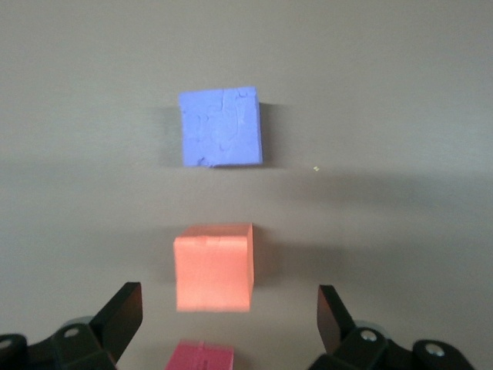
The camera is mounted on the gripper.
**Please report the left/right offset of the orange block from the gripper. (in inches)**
left by 0.8

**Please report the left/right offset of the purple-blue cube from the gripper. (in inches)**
left by 0.5

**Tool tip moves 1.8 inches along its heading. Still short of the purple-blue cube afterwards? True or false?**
true

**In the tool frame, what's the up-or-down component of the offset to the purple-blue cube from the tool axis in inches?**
up by 4.3

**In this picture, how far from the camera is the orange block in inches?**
9.6

